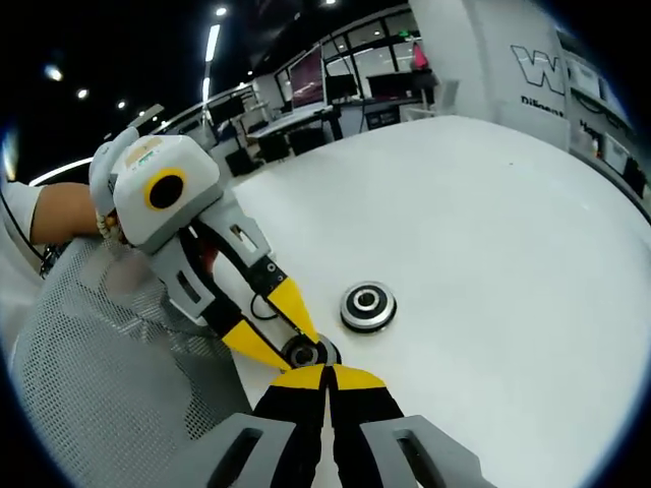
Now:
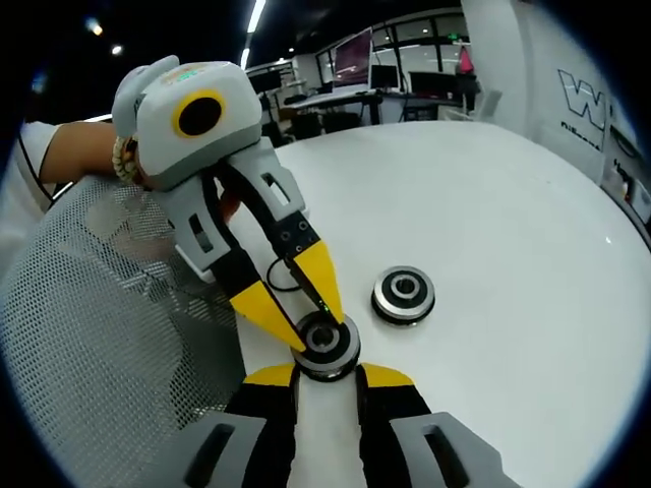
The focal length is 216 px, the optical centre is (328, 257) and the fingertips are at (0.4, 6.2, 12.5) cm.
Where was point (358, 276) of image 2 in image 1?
[326, 296]
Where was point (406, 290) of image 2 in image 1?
[367, 303]
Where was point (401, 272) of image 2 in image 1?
[362, 288]
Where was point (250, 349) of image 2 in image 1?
[247, 375]
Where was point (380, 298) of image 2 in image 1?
[346, 314]
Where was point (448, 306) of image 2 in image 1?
[411, 309]
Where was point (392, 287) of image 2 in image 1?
[354, 302]
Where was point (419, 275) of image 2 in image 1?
[378, 286]
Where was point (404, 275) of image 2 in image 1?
[364, 289]
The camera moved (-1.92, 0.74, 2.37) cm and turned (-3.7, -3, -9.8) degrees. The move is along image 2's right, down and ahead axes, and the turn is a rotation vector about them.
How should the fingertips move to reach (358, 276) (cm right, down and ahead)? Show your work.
Match in image 1: (326, 296)
Lens distortion: small
Corrected for the turn = (326, 296) rotated by (3.7, 3, 9.8) degrees = (332, 282)
Shift in x = 332 - 358 = -26 px
Pixels from centre = 332 - 328 = 4 px
Depth = (focal length · move right - pixels from centre · move ahead) / shift = (216 · (-1.92) - 4 · 2.37) / (-26) = (-414.72 - 9.48) / (-26) = -424.2 / (-26) = 16.3 cm
Right of the camera = (x - centre x) · depth / focal length = (358 - 328) · 16.3 / 216 = 2.3 cm
Down from the camera = (y - centre y) · depth / focal length = (276 - 257) · 16.3 / 216 = 1.4 cm
From the fingertips = (right, down, depth) - fingertips = (2.3, 1.4, 16.3) - (0.4, 6.2, 12.5) = (1.9, -4.8, 3.8) cm
Between the fingers? no
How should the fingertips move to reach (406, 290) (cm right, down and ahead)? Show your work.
Match in image 1: (367, 303)
Lens distortion: too large to triangulate
Estimated depth ≈ 13.5 cm
Right of the camera ≈ 5.1 cm
Down from the camera ≈ 2.2 cm
From the fingertips = (right, down, depth) - fingertips = (5.1, 2.2, 13.5) - (0.4, 6.2, 12.5) = (4.7, -4.0, 1.0) cm
Between the fingers? no
